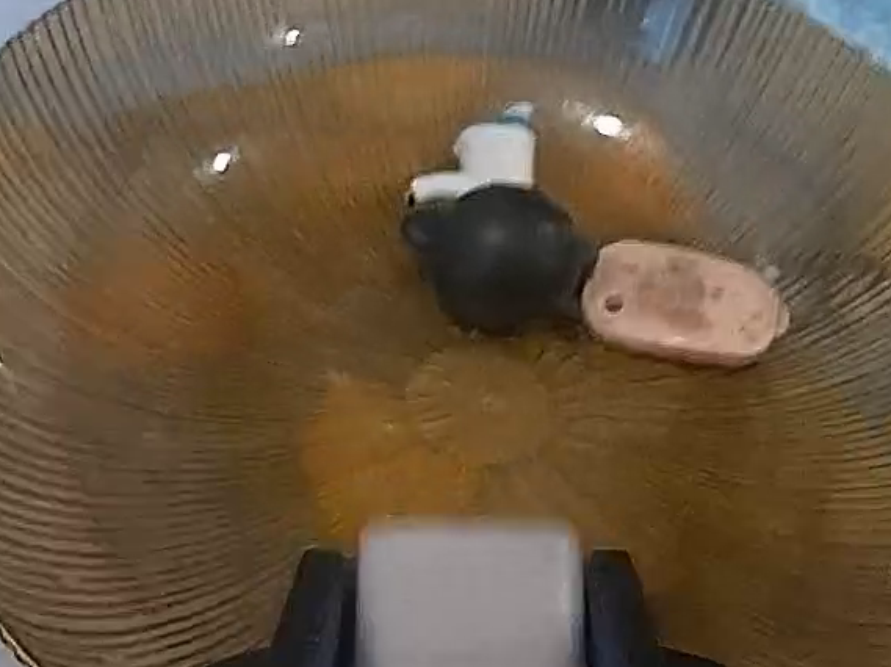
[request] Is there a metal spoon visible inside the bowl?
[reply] No, there is no metal spoon visible inside the bowl.
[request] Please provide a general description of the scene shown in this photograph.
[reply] The photograph looks down into a ribbed, transparent bowl with an amber-brown appearance. Inside it are a rounded black object, a white object with a blue part, and a pink oval piece with a small hole. At the lower edge, a pale grey block is visible between two dark gripper fingers.
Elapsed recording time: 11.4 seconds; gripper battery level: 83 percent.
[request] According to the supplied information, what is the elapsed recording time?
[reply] The elapsed recording time is 11.4 seconds.
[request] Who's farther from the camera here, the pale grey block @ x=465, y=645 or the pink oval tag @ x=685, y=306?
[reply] The pink oval tag
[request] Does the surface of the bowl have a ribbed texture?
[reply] Yes, it does.
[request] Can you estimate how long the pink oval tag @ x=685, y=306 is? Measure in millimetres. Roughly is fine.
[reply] 60 mm
